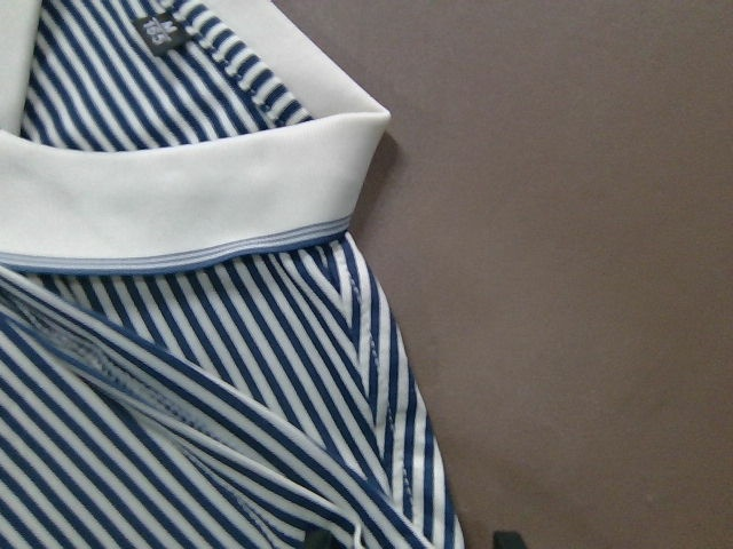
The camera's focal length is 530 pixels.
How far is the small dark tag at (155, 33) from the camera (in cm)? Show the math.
Actual size ≈ 1.2 cm
Edge pixels: (145, 41), (175, 21)
Apparent size = √((175 − 145)² + (41 − 21)²) = 36 px
Distance from the camera = focal length × actual size / apparent size = 530 × 1.2 / 36 = 17.7 cm
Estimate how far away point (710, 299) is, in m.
0.17
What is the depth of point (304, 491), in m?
0.15
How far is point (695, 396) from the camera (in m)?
0.17
